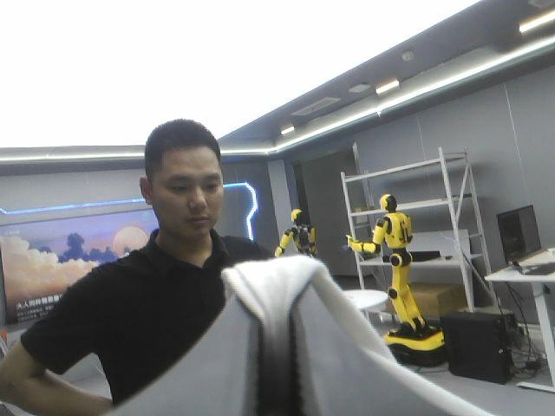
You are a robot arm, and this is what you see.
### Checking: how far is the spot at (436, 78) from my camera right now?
529.3 cm.

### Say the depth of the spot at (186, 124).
90.0 cm.

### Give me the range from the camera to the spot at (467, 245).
493.9 cm.

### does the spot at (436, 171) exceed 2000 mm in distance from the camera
Yes.

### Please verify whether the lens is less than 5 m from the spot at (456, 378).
Yes.

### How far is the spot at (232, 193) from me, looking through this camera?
724.7 cm.

